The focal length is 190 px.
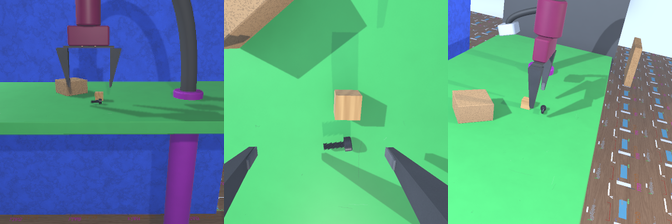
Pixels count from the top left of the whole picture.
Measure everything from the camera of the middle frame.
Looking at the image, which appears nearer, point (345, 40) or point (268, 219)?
point (345, 40)

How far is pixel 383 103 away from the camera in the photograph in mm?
198

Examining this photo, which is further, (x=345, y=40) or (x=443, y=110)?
(x=443, y=110)

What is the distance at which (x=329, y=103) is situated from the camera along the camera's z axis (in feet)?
0.638

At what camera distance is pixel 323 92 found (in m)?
0.190

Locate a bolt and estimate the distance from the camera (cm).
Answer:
(342, 144), 20.1 cm

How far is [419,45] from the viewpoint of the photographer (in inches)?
7.13

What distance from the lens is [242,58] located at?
0.173 m

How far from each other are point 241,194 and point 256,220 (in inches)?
1.76

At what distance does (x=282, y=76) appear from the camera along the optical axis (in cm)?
18.2

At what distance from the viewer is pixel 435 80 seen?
0.194 meters

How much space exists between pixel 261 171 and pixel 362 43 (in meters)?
0.180

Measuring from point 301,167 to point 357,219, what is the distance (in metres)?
0.105

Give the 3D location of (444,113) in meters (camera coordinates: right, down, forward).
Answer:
(0.113, 0.001, 0.206)

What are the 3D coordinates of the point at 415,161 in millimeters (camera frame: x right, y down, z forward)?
(90, 56, 224)

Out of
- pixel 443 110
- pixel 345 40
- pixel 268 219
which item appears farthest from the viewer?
pixel 268 219

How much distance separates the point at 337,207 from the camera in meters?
0.241

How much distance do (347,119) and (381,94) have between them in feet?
0.156

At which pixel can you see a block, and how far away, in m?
[347, 104], 0.171 m
